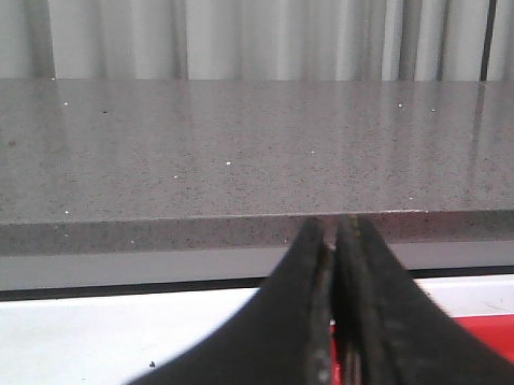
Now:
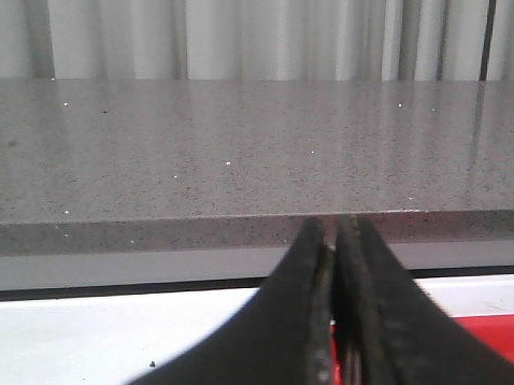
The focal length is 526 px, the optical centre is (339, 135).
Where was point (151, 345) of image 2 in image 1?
[150, 346]
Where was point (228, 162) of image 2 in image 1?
[228, 162]
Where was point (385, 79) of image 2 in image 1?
[385, 79]
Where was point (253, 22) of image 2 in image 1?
[253, 22]
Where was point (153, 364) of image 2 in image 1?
[152, 364]
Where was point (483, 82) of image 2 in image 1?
[483, 82]
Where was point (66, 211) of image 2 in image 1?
[66, 211]
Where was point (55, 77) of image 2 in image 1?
[55, 77]
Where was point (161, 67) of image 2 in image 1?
[162, 67]
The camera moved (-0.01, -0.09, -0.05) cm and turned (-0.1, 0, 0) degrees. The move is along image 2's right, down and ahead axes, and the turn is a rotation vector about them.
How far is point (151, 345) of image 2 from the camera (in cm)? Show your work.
Same point in image 1: (150, 346)
Lens distortion: small
Corrected for the turn = (150, 346) rotated by (0.1, 0, 0) degrees = (150, 345)
Shift in x = 150 − 151 = -1 px, too small to triangulate
Depth by eye ≈ 53.3 cm
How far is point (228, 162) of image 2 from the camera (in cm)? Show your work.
Same point in image 1: (228, 162)
Lens distortion: small
Corrected for the turn = (228, 162) rotated by (0.1, 0, 0) degrees = (228, 161)
Shift in y = 161 − 162 = -1 px, too small to triangulate
Depth by eye ≈ 74.1 cm
